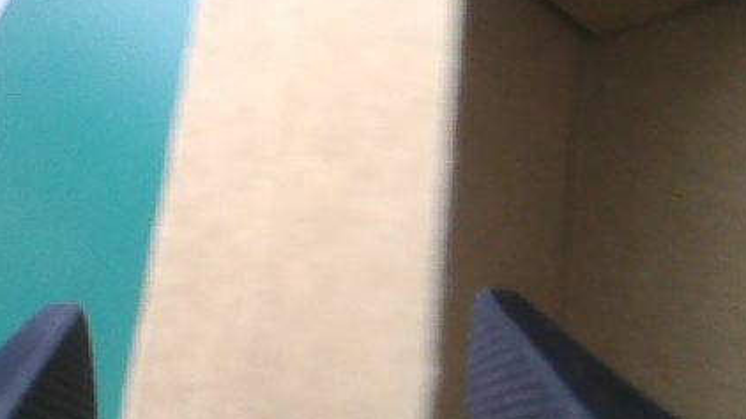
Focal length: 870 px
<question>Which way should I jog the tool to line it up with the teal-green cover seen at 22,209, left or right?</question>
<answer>left</answer>
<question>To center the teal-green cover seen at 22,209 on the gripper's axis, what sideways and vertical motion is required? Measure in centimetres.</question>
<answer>14.3 cm left and 15.4 cm down</answer>
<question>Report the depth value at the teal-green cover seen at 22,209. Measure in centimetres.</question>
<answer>51.5 cm</answer>
